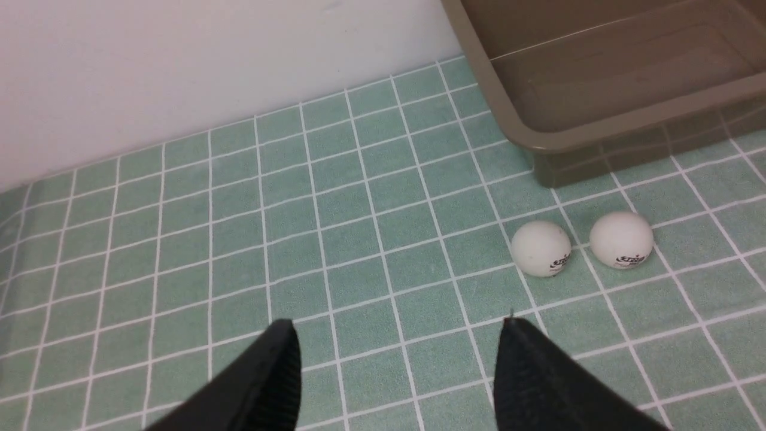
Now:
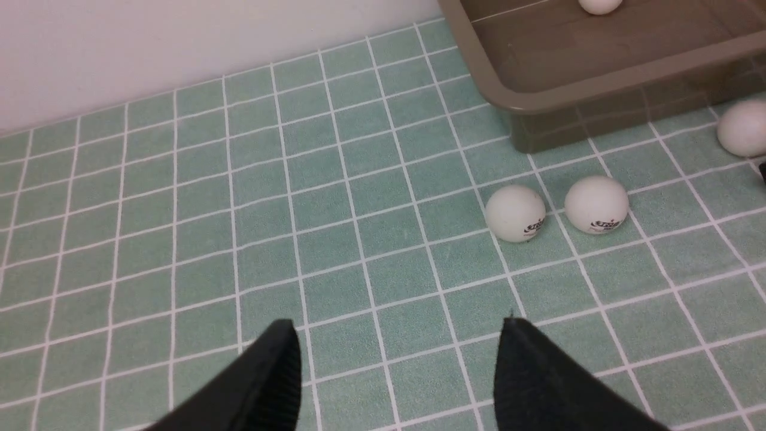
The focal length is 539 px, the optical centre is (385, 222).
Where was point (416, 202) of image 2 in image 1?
[442, 237]
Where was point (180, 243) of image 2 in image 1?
[216, 279]
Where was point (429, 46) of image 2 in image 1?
[451, 83]
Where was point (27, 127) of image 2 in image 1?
[71, 167]
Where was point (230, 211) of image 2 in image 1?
[263, 246]
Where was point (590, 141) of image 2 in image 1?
[613, 175]
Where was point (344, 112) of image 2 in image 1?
[371, 149]
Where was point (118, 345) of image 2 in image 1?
[158, 379]
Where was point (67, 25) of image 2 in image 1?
[110, 73]
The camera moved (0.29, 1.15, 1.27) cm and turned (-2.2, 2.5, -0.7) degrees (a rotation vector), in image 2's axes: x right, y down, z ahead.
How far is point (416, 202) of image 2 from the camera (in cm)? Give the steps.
Match in image 1: (442, 237)
Lens distortion: small
Corrected for the turn = (442, 237) rotated by (2.2, -2.5, 0.7) degrees = (418, 217)
Shift in y = 217 - 202 = 15 px
Pixels from centre = 217 - 222 = -5 px
Depth = (focal length * move down - pixels from centre * move ahead) / shift = (539 * 1.15 - (-5) * 1.27) / 15 = (619.85 - (-6.35)) / 15 = 626.2 / 15 = 41.7 cm
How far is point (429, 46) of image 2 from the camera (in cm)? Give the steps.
Match in image 1: (451, 83)
Lens distortion: small
Corrected for the turn = (451, 83) rotated by (2.2, -2.5, 0.7) degrees = (430, 62)
Shift in y = 62 - 46 = 16 px
Pixels from centre = 62 - 222 = -160 px
Depth = (focal length * move down - pixels from centre * move ahead) / shift = (539 * 1.15 - (-160) * 1.27) / 16 = (619.85 - (-203.2)) / 16 = 823.05 / 16 = 51.4 cm
